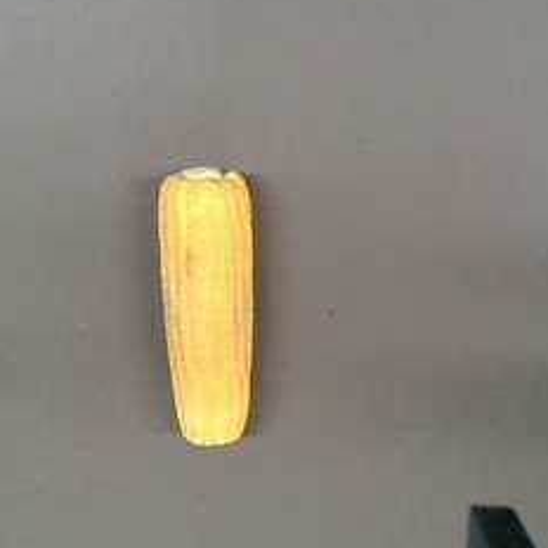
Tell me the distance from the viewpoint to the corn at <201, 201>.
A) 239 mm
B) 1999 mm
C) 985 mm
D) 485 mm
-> D)
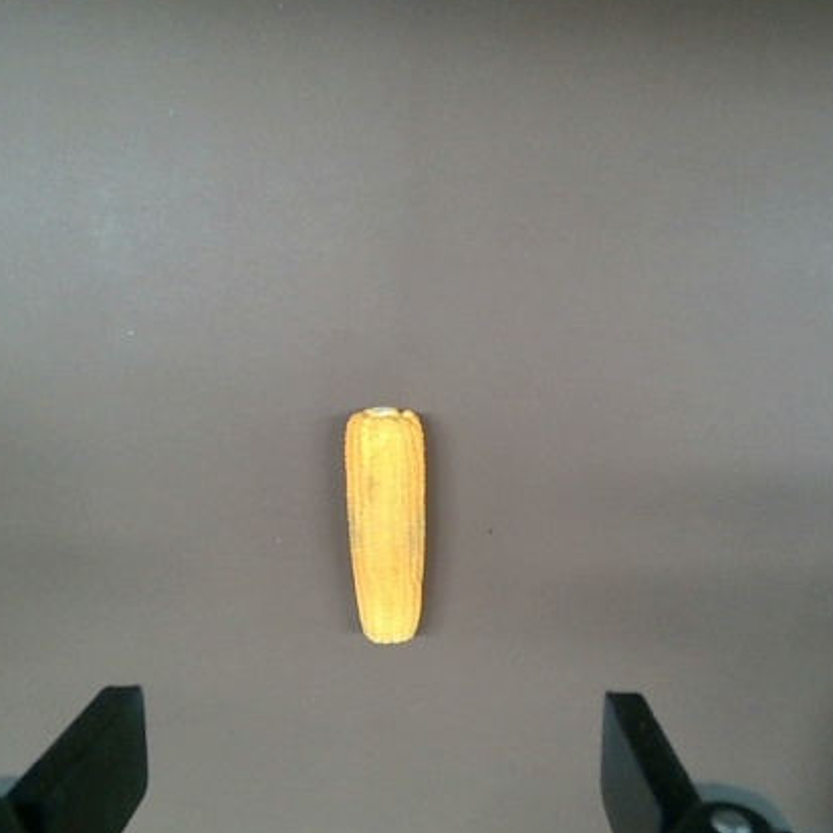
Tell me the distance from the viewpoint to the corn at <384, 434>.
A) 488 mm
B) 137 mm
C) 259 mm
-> A)
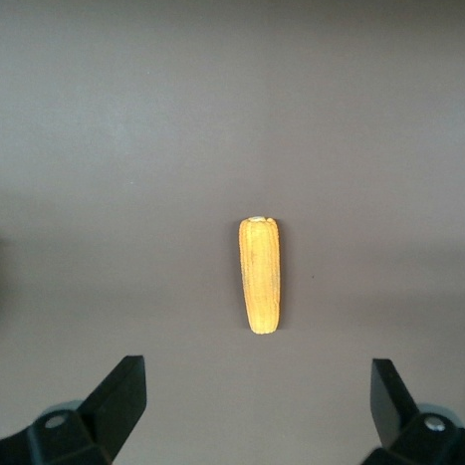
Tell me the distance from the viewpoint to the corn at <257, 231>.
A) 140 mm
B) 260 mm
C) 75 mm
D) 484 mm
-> D)
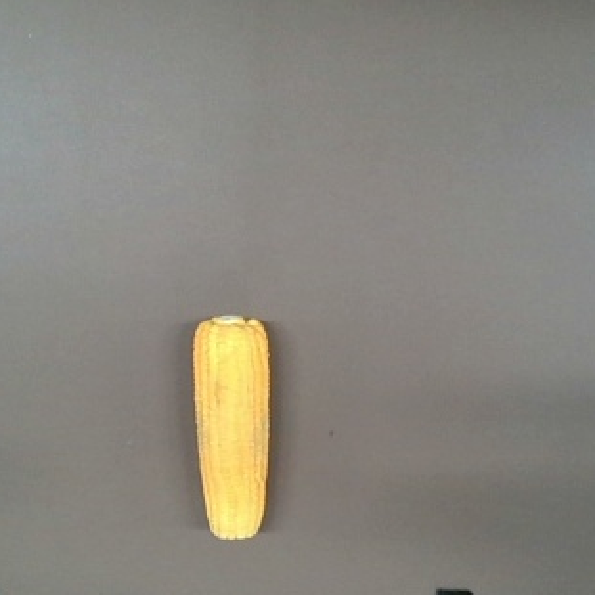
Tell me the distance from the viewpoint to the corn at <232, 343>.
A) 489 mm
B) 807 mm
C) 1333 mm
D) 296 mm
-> A)
